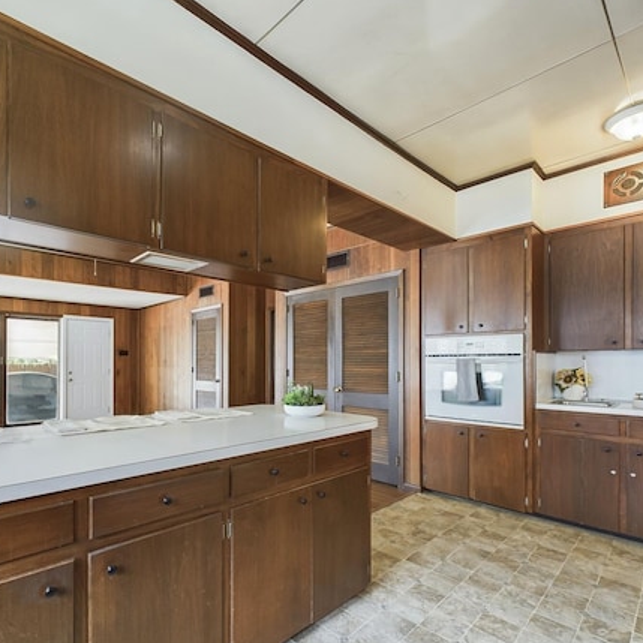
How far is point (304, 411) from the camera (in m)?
2.221
